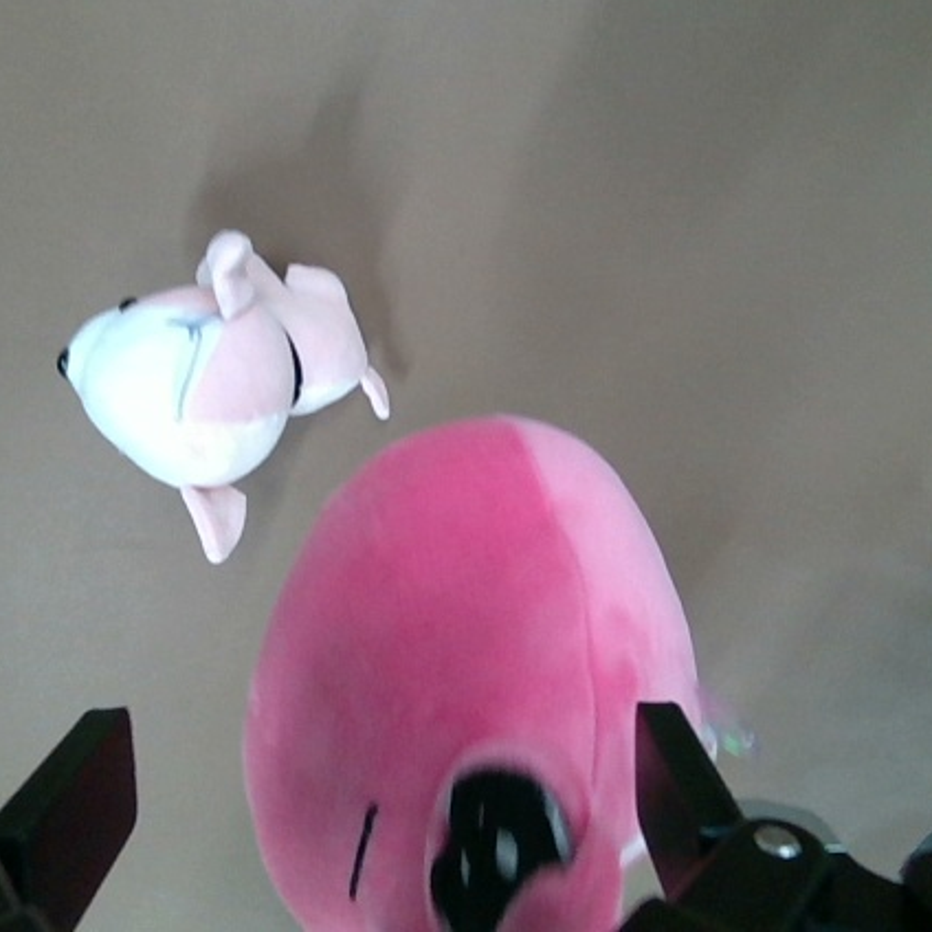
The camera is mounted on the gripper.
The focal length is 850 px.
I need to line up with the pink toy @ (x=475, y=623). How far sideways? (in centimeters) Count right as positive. 2.0
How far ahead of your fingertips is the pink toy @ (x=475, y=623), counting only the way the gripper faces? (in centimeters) 5.1
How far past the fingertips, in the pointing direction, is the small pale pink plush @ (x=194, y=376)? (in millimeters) 249
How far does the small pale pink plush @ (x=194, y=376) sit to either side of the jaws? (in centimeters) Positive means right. -10.4
